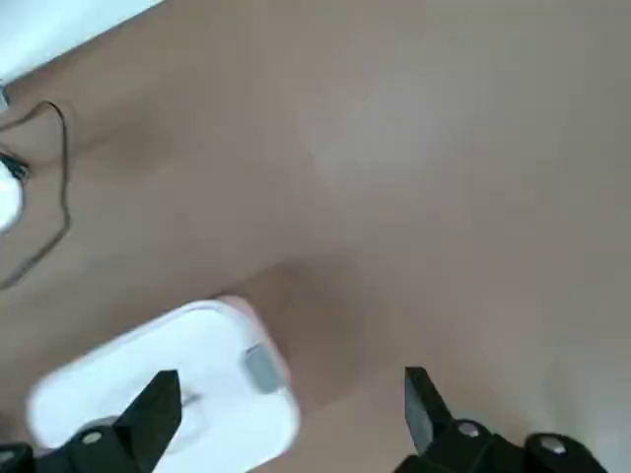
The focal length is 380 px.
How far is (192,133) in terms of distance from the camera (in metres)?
0.56

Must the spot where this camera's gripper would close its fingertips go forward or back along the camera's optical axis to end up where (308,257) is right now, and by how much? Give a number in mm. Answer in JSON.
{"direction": "forward", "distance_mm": 431}

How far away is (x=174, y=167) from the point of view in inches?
22.45

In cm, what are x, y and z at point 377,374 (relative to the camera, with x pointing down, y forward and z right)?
(22.0, 61.2, 9.7)

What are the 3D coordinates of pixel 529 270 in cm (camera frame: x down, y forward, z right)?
(5.0, 58.2, 32.7)

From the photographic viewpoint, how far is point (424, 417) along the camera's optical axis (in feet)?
0.35

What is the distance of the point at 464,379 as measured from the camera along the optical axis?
612mm

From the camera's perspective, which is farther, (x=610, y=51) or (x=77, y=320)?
(x=77, y=320)

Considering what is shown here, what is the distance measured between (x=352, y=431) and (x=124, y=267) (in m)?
0.45

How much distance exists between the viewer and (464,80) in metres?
0.54

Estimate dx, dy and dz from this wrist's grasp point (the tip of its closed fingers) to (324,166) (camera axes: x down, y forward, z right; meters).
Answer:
(-0.161, 0.409, 0.020)

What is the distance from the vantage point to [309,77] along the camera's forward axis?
1.782 ft

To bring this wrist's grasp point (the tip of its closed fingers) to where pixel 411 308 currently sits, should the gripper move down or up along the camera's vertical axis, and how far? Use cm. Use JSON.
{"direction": "down", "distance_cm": 5.6}

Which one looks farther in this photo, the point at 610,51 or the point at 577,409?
the point at 577,409

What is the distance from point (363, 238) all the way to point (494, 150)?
23.1cm

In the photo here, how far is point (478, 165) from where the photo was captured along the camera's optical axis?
0.56 m

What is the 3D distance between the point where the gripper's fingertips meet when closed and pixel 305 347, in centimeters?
46.7

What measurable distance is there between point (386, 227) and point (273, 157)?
0.653ft

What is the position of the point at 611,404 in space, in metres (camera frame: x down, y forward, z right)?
(0.268, 0.611, 0.475)

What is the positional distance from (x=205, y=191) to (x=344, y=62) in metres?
0.28

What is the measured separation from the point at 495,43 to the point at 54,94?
639 millimetres

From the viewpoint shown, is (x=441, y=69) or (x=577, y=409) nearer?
(x=441, y=69)

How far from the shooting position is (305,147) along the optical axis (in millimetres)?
560

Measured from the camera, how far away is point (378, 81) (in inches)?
21.34

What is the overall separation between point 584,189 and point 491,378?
1.062ft
